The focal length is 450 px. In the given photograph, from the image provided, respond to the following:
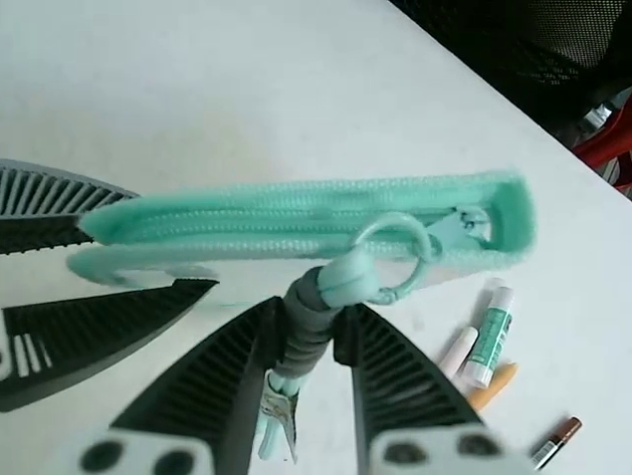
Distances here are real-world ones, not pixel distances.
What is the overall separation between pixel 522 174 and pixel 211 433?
402 millimetres

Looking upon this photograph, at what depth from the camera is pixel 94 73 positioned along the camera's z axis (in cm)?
32.8

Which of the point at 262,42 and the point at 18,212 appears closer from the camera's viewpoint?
the point at 18,212

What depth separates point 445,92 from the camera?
0.411 metres

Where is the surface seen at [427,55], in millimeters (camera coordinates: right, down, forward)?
(103, -169, 416)

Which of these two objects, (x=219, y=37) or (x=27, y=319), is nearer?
(x=27, y=319)

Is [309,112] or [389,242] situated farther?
[309,112]

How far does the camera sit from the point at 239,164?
34.0 centimetres

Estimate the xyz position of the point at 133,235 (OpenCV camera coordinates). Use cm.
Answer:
(-5.5, -0.1, 13.7)

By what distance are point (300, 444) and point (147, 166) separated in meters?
0.220

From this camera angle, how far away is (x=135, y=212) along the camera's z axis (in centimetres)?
13.5

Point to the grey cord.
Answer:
[308, 299]

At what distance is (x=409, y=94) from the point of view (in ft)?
1.311

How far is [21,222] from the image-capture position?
0.131m

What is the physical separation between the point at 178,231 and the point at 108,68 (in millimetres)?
256

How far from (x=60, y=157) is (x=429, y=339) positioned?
295mm

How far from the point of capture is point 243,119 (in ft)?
1.147

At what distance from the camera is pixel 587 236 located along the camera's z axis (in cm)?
41.7
